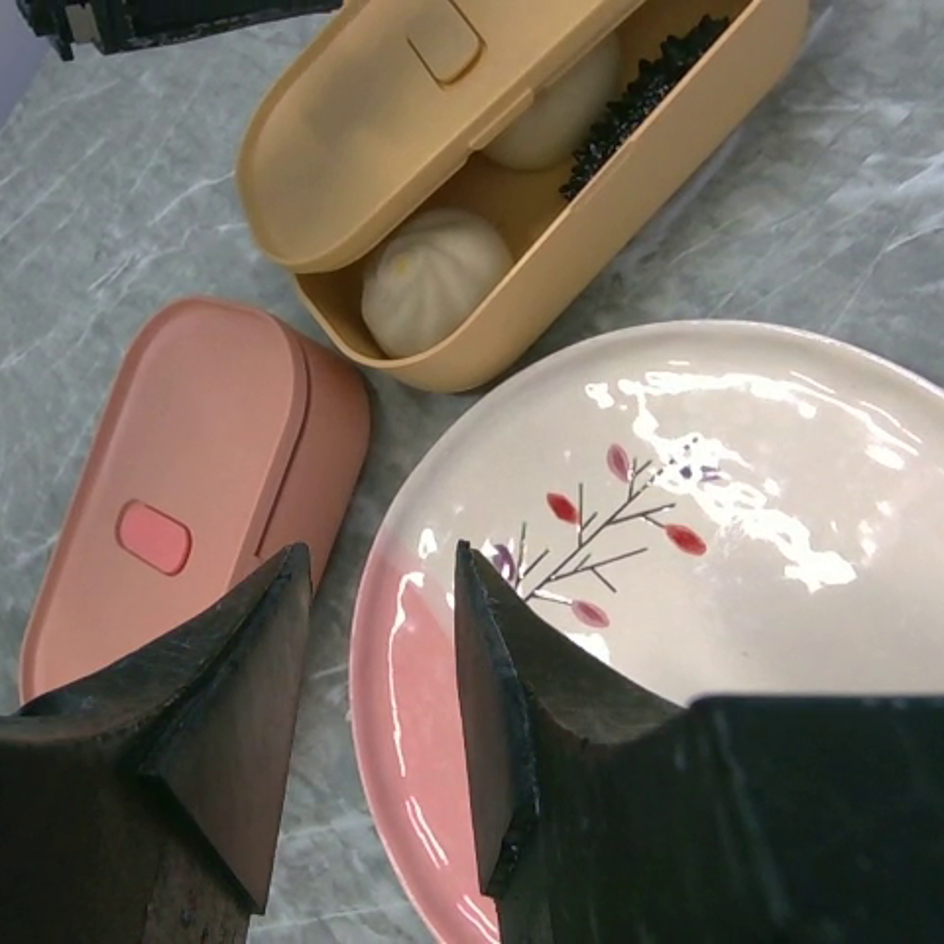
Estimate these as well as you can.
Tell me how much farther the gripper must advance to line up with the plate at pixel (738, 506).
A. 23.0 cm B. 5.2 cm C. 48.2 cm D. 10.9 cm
B
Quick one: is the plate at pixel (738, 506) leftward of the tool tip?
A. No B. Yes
A
